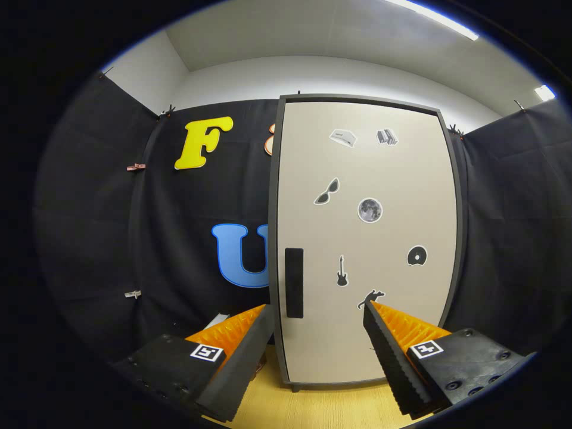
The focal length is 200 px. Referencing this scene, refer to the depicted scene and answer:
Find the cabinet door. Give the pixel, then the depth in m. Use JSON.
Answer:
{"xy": [361, 179], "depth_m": 0.317}

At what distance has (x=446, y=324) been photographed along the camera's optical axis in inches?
30.34

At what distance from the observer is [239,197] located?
81.4 cm

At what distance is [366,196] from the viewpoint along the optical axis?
313 millimetres

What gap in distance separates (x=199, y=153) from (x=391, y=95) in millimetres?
1230

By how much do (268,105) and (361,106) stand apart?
72.4 cm

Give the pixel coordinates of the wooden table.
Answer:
(313,408)

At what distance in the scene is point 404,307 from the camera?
281mm

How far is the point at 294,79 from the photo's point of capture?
0.943m

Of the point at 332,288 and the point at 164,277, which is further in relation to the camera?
the point at 164,277

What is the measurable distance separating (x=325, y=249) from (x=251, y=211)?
1.762 feet

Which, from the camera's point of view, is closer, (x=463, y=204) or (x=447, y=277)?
(x=447, y=277)

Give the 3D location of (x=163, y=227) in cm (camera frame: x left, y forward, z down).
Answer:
(57.7, 78.2, 6.2)

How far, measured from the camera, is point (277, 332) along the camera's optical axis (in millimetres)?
336

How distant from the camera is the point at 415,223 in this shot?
0.289 meters

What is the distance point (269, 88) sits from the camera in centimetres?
93.3

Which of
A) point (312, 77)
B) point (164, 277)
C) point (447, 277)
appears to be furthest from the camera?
point (312, 77)

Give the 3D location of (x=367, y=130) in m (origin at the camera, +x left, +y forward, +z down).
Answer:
(-0.149, 0.321, -0.188)

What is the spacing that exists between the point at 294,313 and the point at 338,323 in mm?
87
